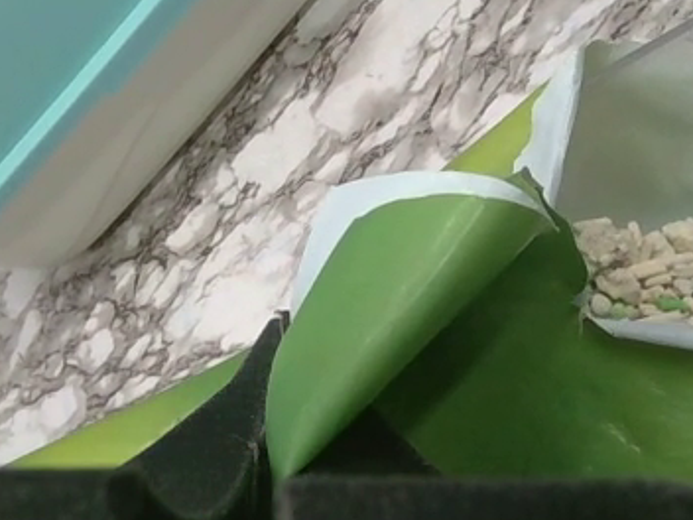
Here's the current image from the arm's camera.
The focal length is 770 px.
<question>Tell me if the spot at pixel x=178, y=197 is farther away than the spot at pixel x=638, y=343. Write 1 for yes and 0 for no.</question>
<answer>1</answer>
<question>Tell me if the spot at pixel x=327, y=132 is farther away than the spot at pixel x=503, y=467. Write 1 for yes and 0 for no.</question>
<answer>1</answer>
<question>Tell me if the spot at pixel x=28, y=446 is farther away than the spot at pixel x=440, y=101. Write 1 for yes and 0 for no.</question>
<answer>1</answer>
